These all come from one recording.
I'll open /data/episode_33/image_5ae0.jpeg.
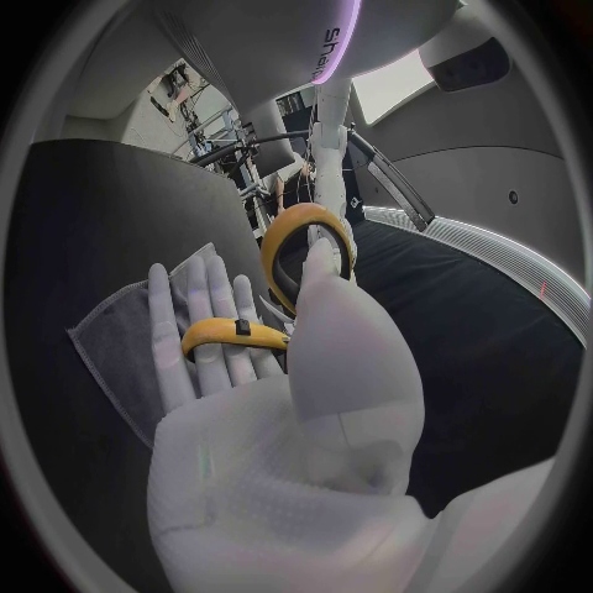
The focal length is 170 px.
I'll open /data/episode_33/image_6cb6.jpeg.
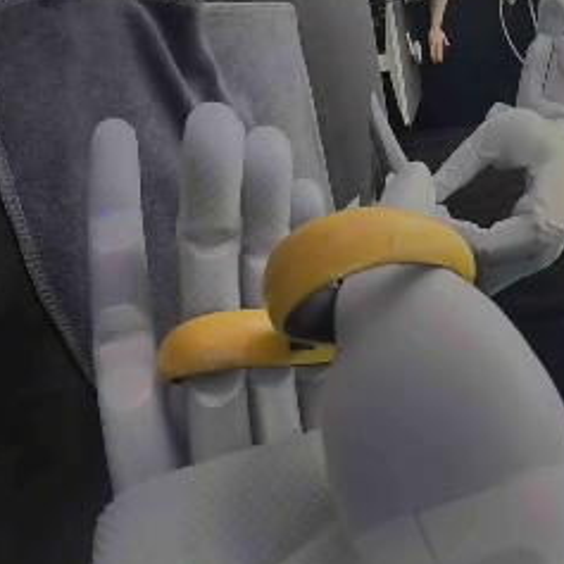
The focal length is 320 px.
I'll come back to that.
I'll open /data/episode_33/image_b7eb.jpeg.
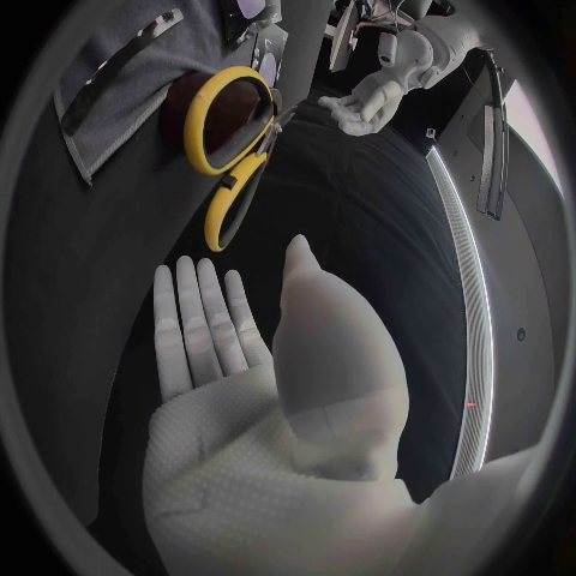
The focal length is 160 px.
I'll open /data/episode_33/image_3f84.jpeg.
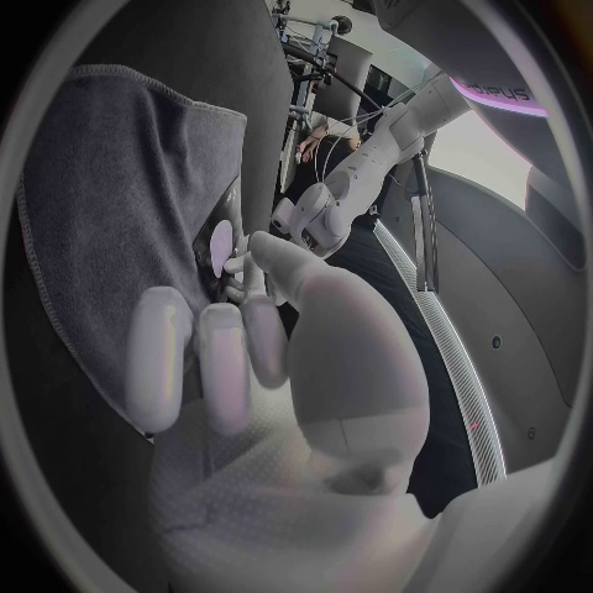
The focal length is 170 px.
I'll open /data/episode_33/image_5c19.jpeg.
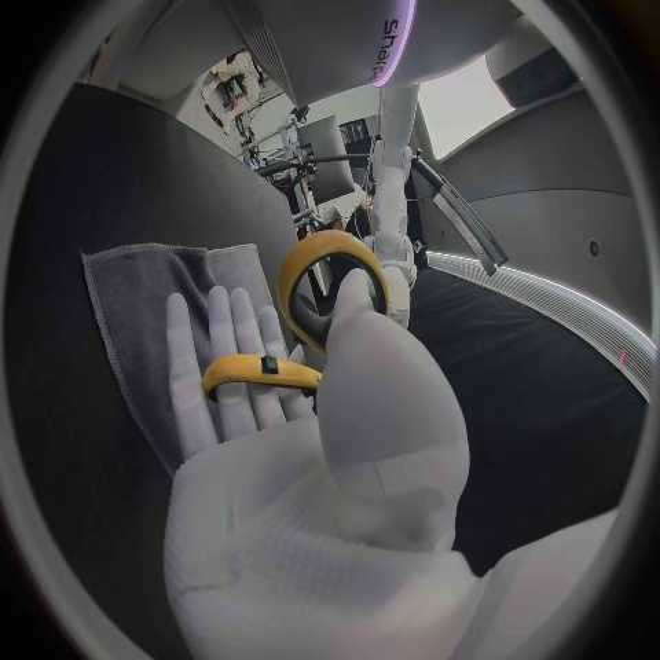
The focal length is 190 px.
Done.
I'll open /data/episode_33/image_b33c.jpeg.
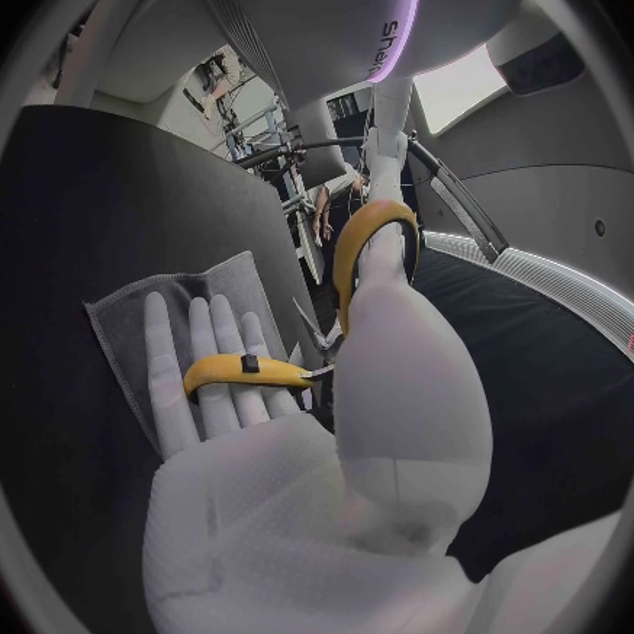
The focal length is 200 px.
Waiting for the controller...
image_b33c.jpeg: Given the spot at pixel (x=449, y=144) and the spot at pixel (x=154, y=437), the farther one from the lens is the spot at pixel (x=449, y=144).
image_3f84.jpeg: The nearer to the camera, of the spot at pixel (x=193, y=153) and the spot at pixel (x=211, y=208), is the spot at pixel (x=193, y=153).
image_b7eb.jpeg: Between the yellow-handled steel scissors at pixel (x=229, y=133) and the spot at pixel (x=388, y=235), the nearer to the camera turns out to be the yellow-handled steel scissors at pixel (x=229, y=133).
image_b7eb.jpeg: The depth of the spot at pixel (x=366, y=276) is 28.9 inches.
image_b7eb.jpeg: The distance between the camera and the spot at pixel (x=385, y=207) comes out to 35.8 inches.
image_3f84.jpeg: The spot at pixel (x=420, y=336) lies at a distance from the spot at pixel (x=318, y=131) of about 67.7 inches.
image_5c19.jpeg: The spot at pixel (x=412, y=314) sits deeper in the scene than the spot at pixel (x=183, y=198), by 55.7 inches.
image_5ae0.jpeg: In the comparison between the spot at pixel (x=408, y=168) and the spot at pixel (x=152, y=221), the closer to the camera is the spot at pixel (x=152, y=221).
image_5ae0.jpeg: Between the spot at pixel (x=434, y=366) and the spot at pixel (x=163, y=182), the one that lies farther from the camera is the spot at pixel (x=434, y=366).
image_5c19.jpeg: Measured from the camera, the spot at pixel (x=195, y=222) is 7.6 inches away.
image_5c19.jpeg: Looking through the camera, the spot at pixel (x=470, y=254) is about 58.8 inches away.
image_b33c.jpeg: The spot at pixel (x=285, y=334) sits 17.9 inches from the camera.
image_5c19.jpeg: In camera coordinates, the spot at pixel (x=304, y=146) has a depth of 46.4 inches.
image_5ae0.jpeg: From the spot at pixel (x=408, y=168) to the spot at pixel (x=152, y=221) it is 79.0 inches.
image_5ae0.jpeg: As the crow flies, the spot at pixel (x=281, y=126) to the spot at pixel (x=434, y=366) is 67.3 inches.
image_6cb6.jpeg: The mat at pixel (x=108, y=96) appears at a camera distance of 5.6 inches.
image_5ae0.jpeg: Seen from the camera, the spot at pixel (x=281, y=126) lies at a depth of 43.5 inches.
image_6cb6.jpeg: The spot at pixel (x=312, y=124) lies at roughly 13.2 inches from the camera.
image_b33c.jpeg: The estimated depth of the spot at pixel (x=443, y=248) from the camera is 77.4 inches.
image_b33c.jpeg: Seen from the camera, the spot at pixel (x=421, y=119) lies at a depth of 60.0 inches.
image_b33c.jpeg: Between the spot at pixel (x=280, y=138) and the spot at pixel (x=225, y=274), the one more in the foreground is the spot at pixel (x=225, y=274).
